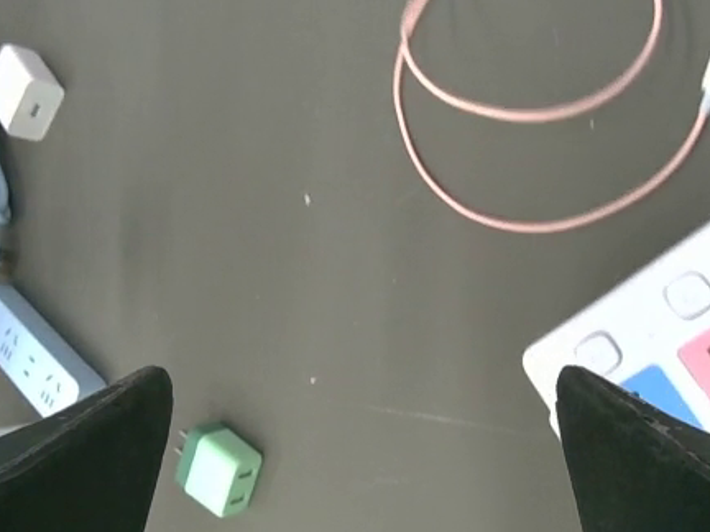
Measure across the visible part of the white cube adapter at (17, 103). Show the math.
Real size ≈ 6.7 cm
Edges: (6, 130), (38, 56)
Apparent size = √((38 - 6)² + (130 - 56)²) = 81 px
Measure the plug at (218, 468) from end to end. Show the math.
Real size ≈ 5.3 cm
Edges: (183, 442), (251, 493)
Apparent size = √((251 - 183)² + (493 - 442)²) = 85 px
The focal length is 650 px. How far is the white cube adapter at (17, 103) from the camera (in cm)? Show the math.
Distance from the camera = focal length · real size / apparent size = 650 · 6.7 / 81 = 53.8 cm
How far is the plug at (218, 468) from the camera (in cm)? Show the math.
Distance from the camera = focal length · real size / apparent size = 650 · 5.3 / 85 = 40.5 cm
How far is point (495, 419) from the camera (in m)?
0.314
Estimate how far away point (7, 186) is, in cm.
57.3
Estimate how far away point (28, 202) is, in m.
0.555
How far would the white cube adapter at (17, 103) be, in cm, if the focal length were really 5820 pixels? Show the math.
Distance from the camera = focal length · real size / apparent size = 5820 · 6.7 / 81 = 481.4 cm
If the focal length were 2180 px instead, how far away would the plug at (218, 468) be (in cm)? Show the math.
Distance from the camera = focal length · real size / apparent size = 2180 · 5.3 / 85 = 135.9 cm
